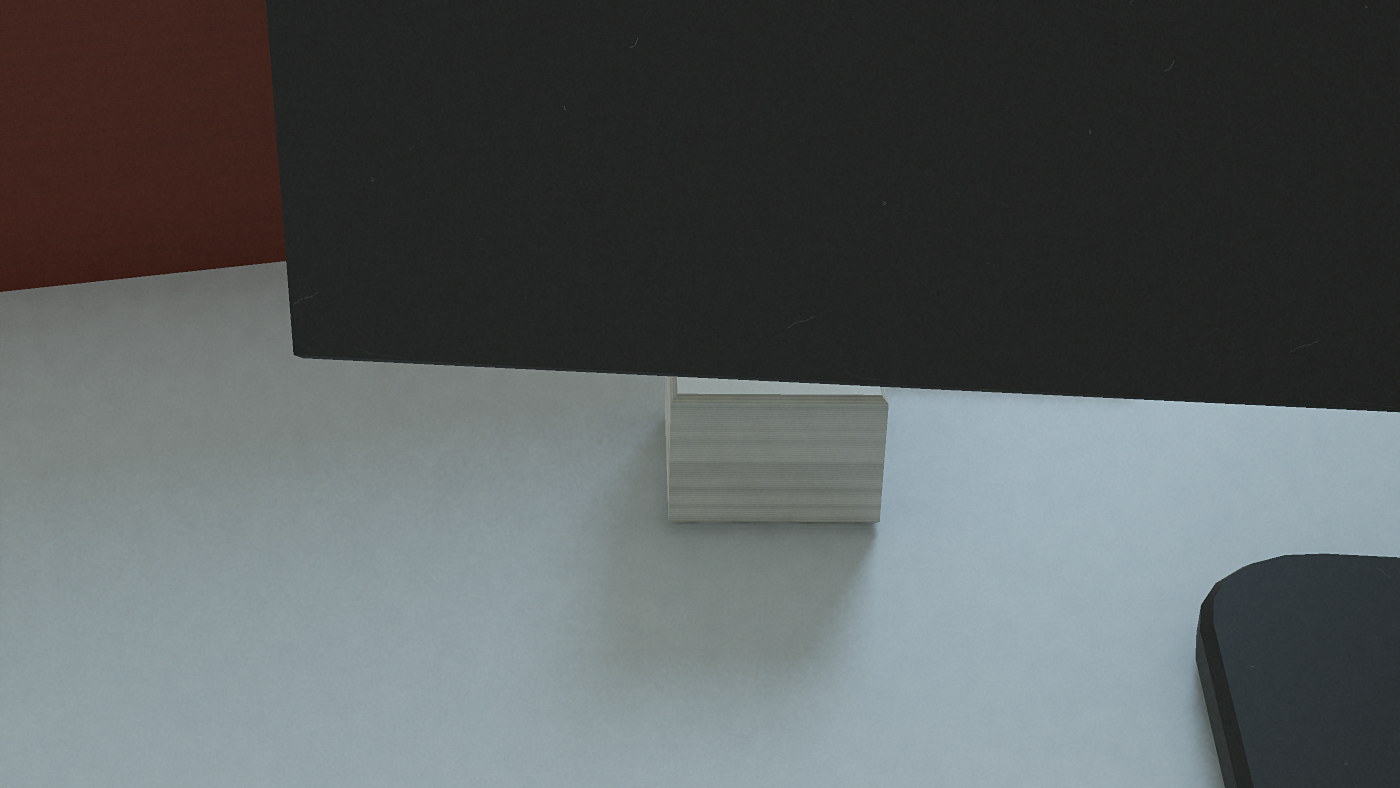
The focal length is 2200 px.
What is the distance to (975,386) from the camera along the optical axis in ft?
0.952

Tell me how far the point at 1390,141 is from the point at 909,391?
20.8cm

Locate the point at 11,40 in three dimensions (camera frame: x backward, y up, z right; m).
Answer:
(-0.474, 0.076, -0.148)

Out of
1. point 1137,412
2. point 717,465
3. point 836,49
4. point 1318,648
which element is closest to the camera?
point 836,49

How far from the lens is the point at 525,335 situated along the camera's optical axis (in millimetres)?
290

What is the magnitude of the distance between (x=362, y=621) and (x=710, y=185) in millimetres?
148

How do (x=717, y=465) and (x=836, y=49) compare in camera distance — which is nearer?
(x=836, y=49)

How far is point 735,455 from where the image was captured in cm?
41.6

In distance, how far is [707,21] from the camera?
26.7 cm

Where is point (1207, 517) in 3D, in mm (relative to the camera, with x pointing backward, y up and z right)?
(-431, -24, 99)

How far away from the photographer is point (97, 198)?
19.57 inches

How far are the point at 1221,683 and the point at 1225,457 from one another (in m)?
0.091

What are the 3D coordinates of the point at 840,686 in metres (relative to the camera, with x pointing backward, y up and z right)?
(-0.381, -0.051, 0.024)

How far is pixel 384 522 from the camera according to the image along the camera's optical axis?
0.422 meters

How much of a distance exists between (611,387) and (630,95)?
0.200 m

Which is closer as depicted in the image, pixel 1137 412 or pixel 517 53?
pixel 517 53

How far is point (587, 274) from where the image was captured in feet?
0.936

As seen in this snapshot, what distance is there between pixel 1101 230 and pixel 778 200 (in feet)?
0.134

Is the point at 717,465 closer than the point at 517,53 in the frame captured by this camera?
No

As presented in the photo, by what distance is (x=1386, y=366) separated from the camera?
0.936 feet

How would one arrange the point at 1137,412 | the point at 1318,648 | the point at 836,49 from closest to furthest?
the point at 836,49 < the point at 1318,648 < the point at 1137,412

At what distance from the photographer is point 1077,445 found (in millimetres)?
453

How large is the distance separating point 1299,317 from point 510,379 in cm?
22.3
